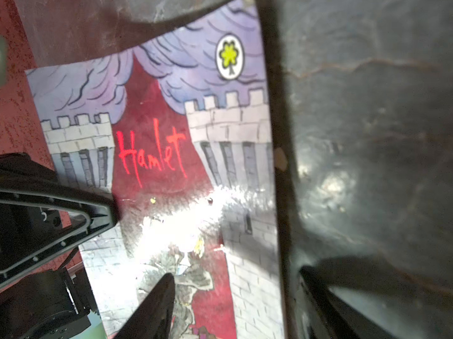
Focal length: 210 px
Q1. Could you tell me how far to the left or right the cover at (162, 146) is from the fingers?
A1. left by 3.3 cm

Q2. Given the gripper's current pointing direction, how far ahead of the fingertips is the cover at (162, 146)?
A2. 3.6 cm

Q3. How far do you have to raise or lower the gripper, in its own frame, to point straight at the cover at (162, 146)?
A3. up by 4.8 cm

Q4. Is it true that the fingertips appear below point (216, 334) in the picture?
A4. no

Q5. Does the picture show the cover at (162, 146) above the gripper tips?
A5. yes

